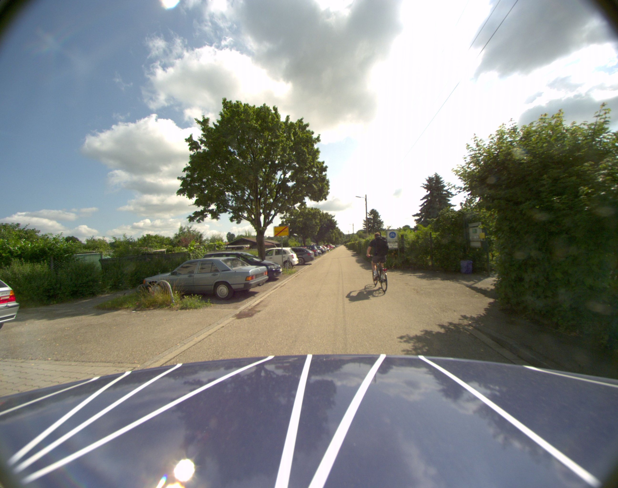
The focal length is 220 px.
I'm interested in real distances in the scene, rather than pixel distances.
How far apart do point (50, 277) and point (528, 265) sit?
13.1 metres

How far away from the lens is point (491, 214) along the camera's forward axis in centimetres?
390

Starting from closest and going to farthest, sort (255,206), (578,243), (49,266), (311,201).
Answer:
(578,243) → (49,266) → (311,201) → (255,206)

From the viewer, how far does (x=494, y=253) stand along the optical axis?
4564mm

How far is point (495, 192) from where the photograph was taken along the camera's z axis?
389 cm

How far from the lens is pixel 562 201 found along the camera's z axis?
10.2ft

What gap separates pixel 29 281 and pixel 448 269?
15353mm

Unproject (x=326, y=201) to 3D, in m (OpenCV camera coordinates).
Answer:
(1.14, -3.11, 15.02)

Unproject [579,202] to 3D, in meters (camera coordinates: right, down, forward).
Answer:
(3.65, -0.59, 2.94)

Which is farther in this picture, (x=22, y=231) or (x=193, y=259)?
(x=22, y=231)

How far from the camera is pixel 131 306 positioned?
6.43 metres

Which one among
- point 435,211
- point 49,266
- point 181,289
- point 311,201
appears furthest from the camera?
point 435,211

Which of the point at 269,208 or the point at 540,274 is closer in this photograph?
the point at 540,274

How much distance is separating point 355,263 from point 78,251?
15.7 m

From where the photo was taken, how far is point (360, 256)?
24841mm

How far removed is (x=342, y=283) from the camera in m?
9.28

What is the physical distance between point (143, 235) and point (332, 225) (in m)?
38.7

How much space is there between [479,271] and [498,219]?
20.7 ft

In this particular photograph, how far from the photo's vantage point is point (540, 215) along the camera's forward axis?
329 cm

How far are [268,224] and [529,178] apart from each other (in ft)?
37.9

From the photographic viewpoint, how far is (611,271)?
103 inches

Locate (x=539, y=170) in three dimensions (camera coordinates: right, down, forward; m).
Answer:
(3.48, -1.16, 3.29)

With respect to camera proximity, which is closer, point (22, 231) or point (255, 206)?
point (255, 206)
